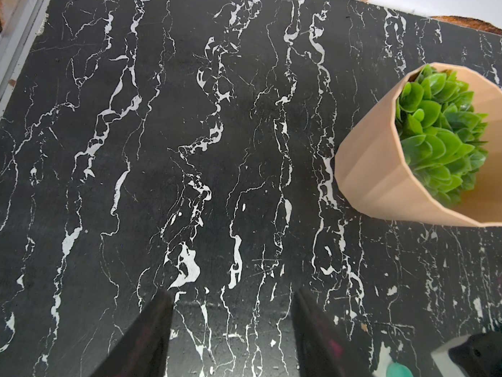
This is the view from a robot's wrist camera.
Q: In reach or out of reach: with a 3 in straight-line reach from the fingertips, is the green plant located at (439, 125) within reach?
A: No.
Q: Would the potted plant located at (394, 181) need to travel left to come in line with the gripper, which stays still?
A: Yes.
